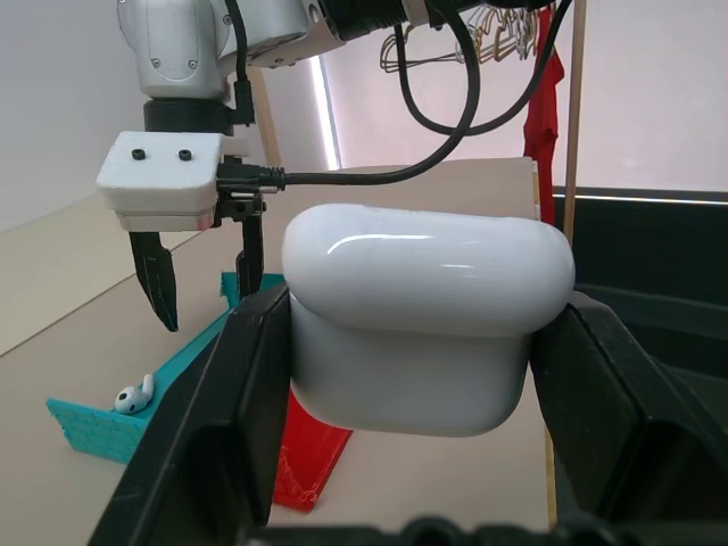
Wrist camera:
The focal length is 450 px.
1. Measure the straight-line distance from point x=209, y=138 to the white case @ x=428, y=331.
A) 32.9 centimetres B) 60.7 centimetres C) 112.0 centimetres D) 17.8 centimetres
D
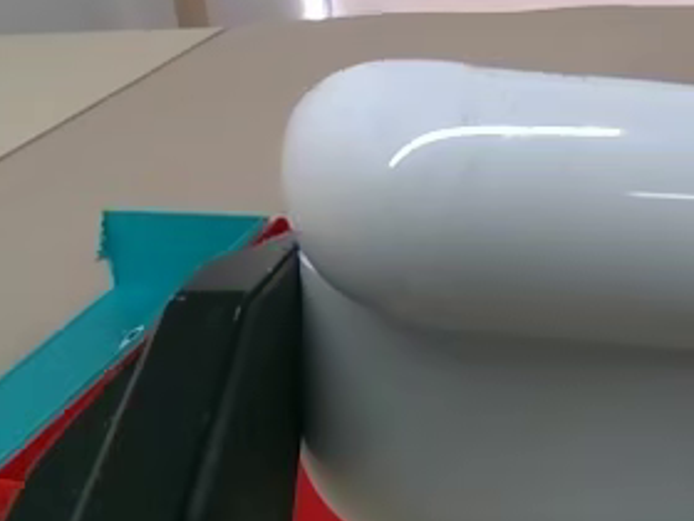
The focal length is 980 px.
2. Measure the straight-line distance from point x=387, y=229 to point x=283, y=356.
2.0 centimetres.
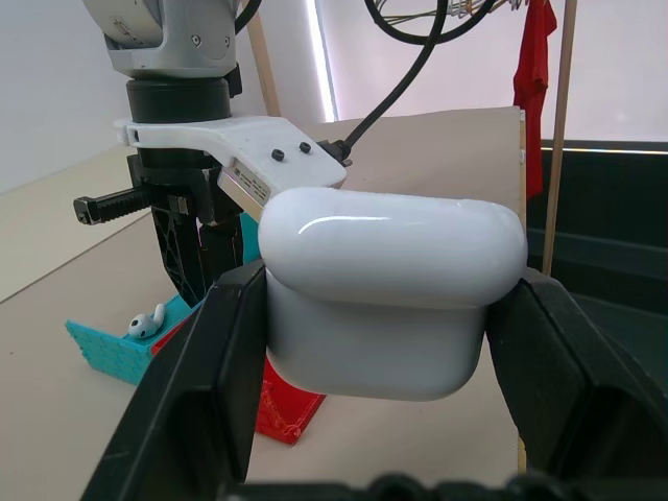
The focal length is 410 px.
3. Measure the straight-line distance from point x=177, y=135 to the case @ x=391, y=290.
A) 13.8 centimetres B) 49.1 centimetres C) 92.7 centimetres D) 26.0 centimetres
A
